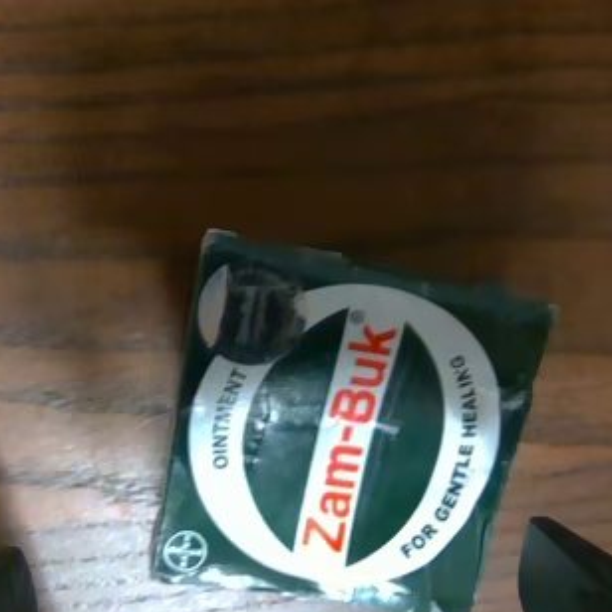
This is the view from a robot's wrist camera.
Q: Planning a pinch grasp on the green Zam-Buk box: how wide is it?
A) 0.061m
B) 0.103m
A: A
